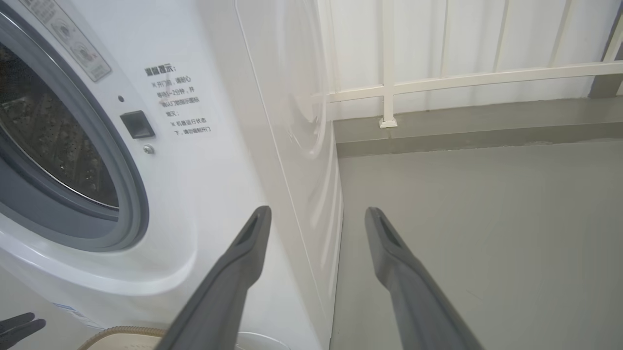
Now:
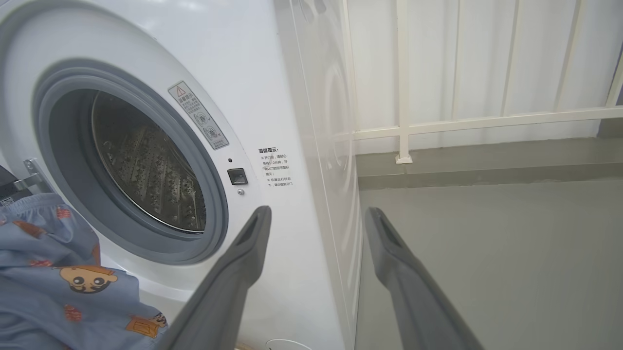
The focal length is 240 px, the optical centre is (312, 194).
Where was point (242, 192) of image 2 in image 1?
[151, 150]
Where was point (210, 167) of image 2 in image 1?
[99, 113]
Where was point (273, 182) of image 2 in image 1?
[181, 127]
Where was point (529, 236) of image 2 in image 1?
[520, 202]
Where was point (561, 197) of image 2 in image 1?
[553, 160]
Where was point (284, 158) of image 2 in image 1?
[188, 84]
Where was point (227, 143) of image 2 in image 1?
[109, 69]
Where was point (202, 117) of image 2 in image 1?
[64, 28]
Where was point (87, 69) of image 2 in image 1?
out of view
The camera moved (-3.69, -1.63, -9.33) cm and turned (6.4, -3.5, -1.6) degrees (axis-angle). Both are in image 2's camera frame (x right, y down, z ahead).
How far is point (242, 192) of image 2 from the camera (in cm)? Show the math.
Match in image 1: (151, 150)
Lens distortion: small
With the camera's turn undone = (151, 150) rotated by (-6.4, 3.5, 1.6) degrees = (174, 174)
Shift in x = 174 - 242 = -68 px
Pixels from centre = 174 - 312 = -138 px
Depth = (focal length × move right - pixels from centre × move ahead) / shift = (240 × (-3.69) - (-138) × (-9.33)) / (-68) = (-885.6 - 1287.54) / (-68) = -2173.14 / (-68) = 32.0 cm
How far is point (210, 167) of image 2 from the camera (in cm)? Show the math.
Match in image 1: (99, 113)
Lens distortion: too large to triangulate
Depth by eye ≈ 30.9 cm
